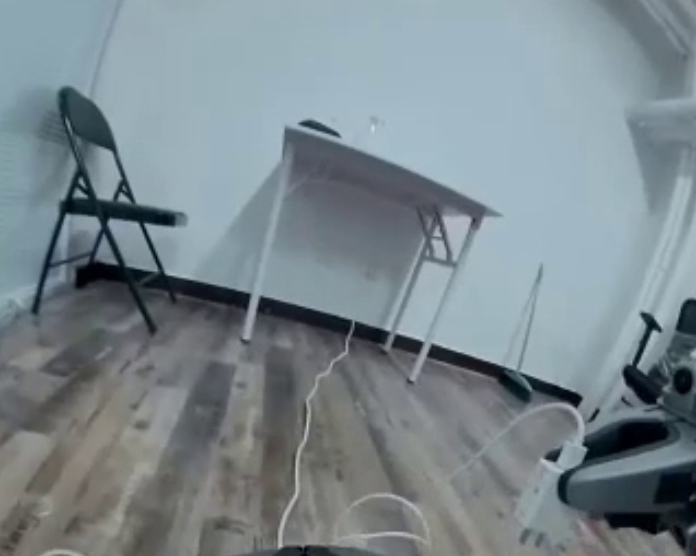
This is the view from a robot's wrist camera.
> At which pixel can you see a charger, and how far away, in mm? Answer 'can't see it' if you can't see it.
(546, 500), 157mm
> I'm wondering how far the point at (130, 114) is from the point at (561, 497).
Straight line: 1936mm.
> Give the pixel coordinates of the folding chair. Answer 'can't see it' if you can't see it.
(108, 211)
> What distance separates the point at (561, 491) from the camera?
About 154mm from the camera.
